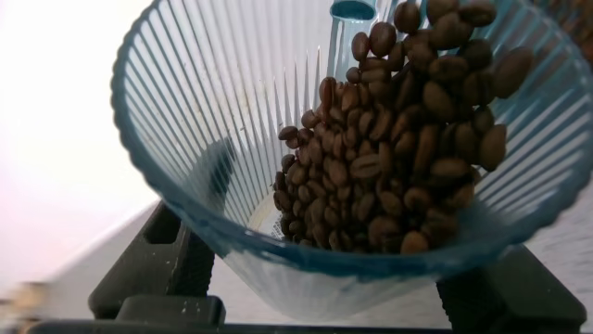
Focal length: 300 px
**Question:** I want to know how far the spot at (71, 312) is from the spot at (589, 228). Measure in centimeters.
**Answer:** 90.3

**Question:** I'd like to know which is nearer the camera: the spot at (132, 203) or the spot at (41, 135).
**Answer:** spot at (41, 135)

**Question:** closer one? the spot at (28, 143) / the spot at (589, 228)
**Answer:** spot at (589, 228)

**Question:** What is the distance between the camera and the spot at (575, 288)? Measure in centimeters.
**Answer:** 18.7

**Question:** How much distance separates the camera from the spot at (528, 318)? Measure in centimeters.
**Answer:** 6.5

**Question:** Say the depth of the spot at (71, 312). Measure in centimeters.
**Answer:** 68.3

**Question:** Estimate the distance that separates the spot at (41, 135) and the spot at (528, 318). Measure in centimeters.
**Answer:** 47.8

